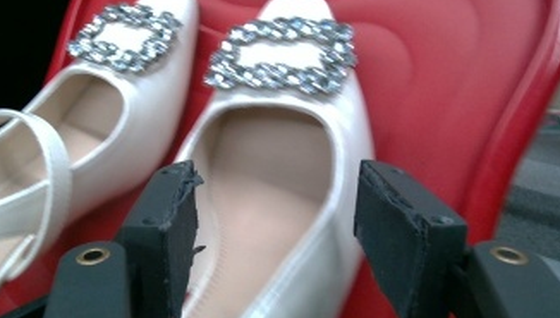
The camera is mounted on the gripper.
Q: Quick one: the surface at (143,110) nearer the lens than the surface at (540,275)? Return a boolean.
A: false
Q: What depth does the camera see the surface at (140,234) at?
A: 6.9 centimetres
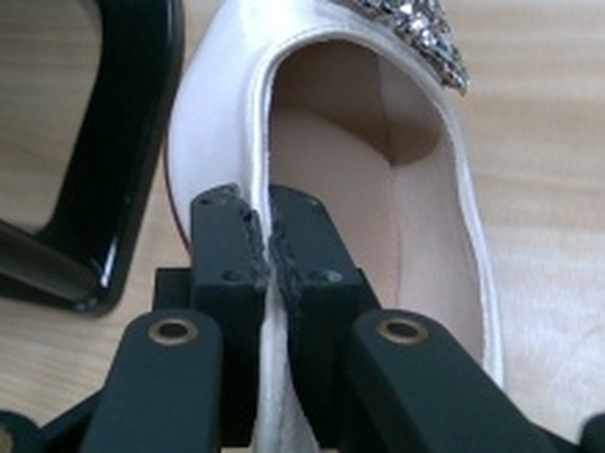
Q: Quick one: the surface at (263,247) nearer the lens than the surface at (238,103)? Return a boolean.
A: true
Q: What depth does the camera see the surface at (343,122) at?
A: 17.2 centimetres
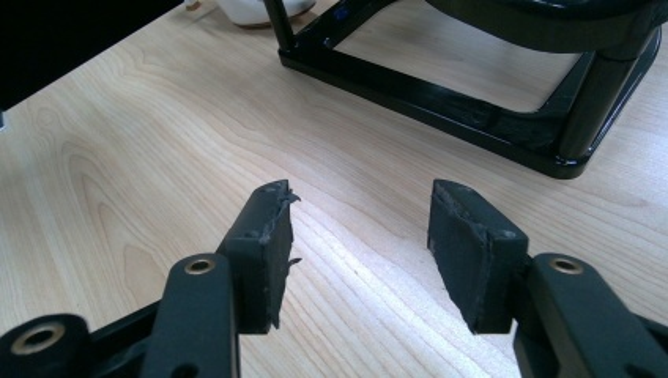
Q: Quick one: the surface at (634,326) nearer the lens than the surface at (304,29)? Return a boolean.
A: true
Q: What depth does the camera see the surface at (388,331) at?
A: 17.3 centimetres
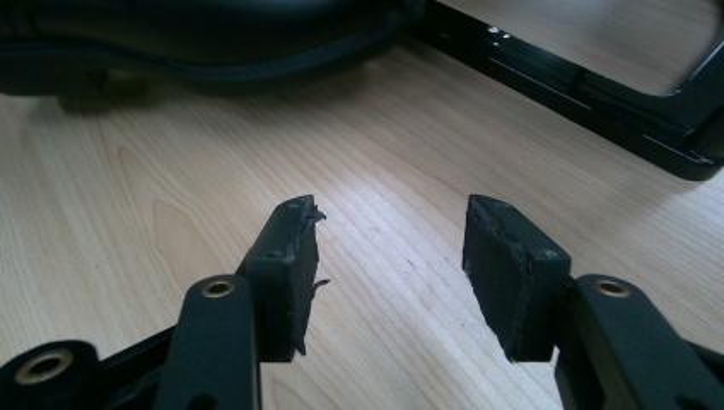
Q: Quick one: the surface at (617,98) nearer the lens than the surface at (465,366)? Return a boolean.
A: false
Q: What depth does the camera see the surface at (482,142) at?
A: 21.2 centimetres
